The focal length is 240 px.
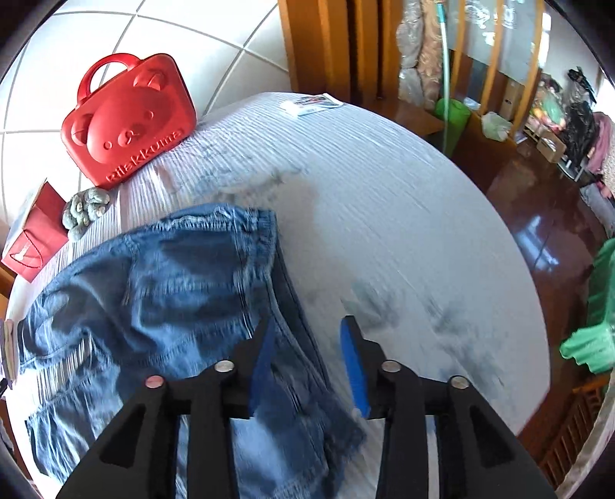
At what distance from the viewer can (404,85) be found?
30.80 inches

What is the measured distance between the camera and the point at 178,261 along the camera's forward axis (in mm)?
243

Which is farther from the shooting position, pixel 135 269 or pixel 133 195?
pixel 133 195

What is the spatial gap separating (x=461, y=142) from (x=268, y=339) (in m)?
1.416

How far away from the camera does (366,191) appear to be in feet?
1.001

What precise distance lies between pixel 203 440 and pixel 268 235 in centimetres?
22.6

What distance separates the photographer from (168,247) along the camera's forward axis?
258 mm

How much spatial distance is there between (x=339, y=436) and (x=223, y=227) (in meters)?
0.254

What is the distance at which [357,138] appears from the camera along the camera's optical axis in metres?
0.372

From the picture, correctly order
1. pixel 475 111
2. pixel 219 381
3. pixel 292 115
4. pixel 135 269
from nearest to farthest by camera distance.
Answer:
pixel 219 381 → pixel 135 269 → pixel 292 115 → pixel 475 111

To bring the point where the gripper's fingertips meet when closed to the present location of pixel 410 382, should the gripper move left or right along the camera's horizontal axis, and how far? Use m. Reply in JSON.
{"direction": "right", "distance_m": 0.034}

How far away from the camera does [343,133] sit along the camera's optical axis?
0.384m

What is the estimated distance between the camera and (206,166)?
37.9 cm

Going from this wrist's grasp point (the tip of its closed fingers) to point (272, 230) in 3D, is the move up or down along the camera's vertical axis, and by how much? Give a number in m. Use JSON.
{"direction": "up", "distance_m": 0.069}

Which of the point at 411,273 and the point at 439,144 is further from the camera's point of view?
the point at 439,144

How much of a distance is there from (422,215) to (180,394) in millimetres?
307

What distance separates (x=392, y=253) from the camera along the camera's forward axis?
0.838ft

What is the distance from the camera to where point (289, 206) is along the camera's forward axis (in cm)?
30.6

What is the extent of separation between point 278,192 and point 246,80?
65.6 cm

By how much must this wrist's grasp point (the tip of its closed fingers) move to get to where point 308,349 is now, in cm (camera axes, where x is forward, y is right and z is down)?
(8.1, 0.2, 4.7)

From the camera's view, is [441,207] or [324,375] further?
[441,207]

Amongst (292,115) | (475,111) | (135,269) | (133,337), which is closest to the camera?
(133,337)

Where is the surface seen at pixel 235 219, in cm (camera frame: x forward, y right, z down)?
(26.4, -8.1, -4.7)

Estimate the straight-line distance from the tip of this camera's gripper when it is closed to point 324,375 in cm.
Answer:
10.2

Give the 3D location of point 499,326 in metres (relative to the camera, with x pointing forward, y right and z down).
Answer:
(0.195, 0.221, 0.075)

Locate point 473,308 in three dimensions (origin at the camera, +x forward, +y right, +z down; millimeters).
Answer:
(211, 187, 53)

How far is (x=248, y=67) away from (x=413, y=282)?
846 mm
